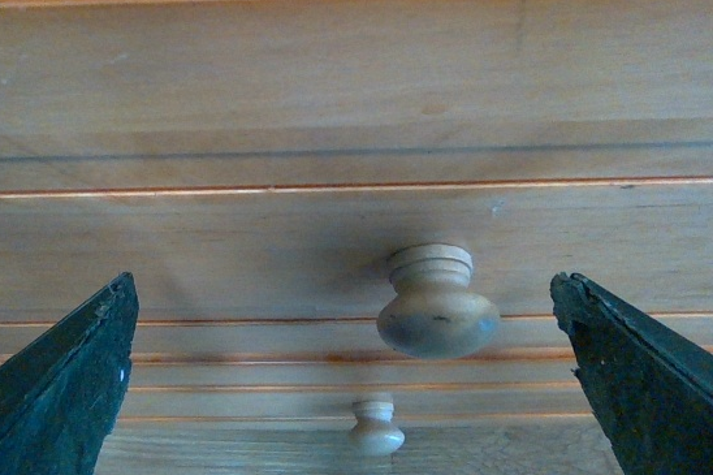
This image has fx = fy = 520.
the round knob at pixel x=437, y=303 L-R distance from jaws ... right 1.9 centimeters
